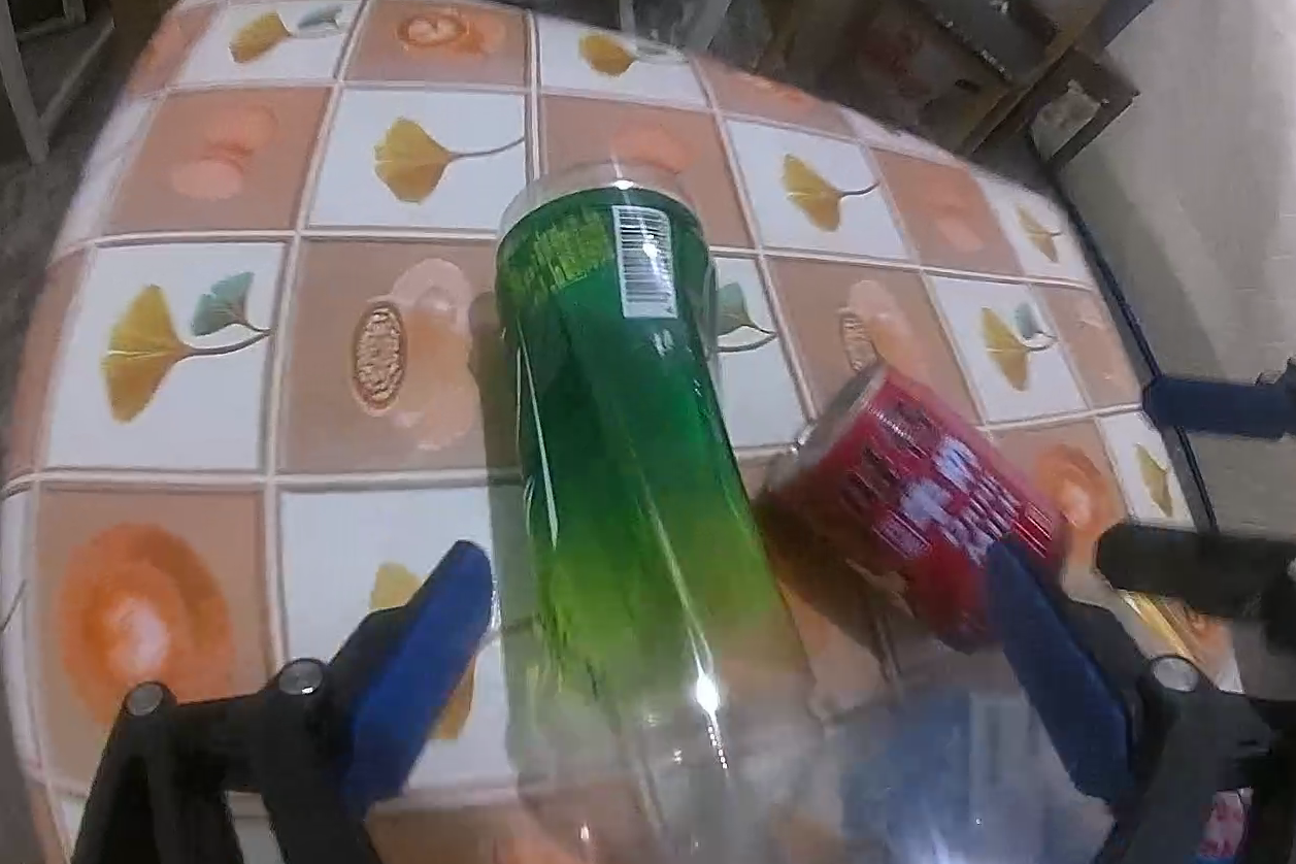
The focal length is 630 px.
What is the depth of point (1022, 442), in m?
0.295
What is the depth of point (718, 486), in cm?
14.5
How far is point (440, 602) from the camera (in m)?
0.092
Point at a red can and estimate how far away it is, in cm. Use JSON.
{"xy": [890, 477], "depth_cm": 17.5}
